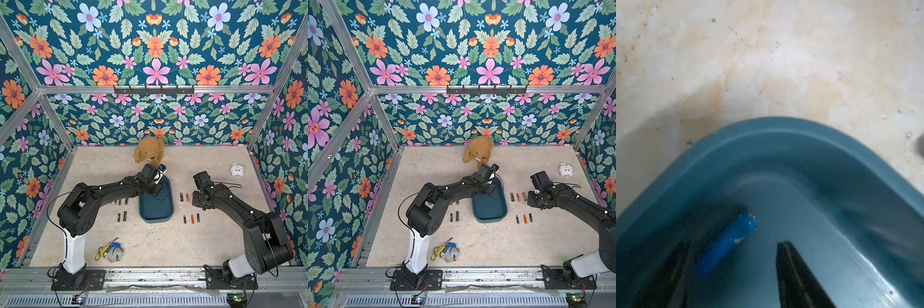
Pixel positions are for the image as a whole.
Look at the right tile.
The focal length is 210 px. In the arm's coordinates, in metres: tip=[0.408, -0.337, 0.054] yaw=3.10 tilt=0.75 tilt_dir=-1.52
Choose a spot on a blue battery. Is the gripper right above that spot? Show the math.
Blue battery: at (726, 245)
Where the gripper would land: (744, 239)
Gap right in the picture ≈ -0.010 m
Gap up in the picture ≈ -0.003 m
Picture right, in the arm's axes = (cos(yaw), sin(yaw)) = (cos(3.10), sin(3.10)) = (-0.999, 0.042)
Picture up, in the arm's axes = (-sin(yaw), cos(yaw)) = (-0.042, -0.999)
Move = gap right * picture right + gap up * picture up = -0.010 * (-0.999, 0.042) + (-0.003) * (-0.042, -0.999) = (0.010, 0.003) m
Goal = tip + move = (0.408, -0.337) + (0.010, 0.003) = (0.418, -0.334) m
Distance to move = sqrt(0.010^2 + 0.003^2) = 0.010 m
Lined up (within 0.02 m)? 0.010 < 0.02, so yes
